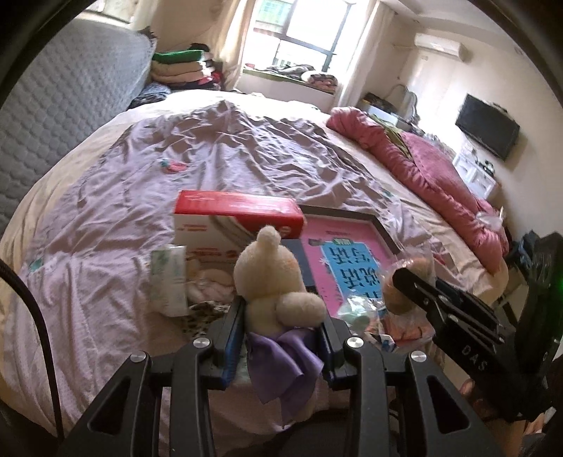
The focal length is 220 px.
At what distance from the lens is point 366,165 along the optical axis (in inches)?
32.65

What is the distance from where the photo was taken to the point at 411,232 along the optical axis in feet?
1.638

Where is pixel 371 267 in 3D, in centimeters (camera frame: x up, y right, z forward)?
(-3.9, 16.8, 36.9)

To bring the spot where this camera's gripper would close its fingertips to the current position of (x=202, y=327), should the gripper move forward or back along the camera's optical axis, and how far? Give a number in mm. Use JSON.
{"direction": "forward", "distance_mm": 74}

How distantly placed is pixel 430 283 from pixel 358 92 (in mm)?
3289

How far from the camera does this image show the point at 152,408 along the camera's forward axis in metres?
0.050

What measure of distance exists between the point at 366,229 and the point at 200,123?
0.574m

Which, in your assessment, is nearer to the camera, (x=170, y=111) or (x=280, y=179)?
(x=280, y=179)

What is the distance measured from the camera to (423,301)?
0.123 m

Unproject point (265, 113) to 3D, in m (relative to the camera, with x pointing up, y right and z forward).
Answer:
(0.670, -0.072, 0.946)

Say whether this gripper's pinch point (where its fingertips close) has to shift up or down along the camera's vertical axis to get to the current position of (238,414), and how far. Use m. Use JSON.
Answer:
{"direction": "down", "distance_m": 0.137}

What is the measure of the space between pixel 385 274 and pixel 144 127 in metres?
0.705

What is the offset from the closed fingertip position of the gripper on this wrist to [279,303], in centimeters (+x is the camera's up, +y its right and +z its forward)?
(0.8, 0.1, -3.1)

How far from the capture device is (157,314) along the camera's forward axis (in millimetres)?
214

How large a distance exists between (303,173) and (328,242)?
0.271 m

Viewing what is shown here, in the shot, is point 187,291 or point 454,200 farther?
point 454,200

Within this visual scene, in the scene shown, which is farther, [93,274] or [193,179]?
[193,179]

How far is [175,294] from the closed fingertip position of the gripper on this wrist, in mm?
128

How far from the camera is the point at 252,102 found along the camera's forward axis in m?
1.130

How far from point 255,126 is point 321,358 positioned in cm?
86.5

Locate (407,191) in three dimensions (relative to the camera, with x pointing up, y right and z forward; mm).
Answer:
(233, 550, 787)

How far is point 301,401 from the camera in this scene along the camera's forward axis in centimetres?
8.1

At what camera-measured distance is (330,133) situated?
1.046 m

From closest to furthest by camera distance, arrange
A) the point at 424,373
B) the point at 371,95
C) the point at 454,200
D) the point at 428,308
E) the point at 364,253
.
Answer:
the point at 424,373 < the point at 428,308 < the point at 364,253 < the point at 454,200 < the point at 371,95

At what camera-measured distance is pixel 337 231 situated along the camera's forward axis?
0.413m

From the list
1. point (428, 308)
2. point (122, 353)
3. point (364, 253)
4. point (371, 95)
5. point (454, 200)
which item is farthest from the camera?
point (371, 95)

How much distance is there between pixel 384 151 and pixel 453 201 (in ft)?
1.410
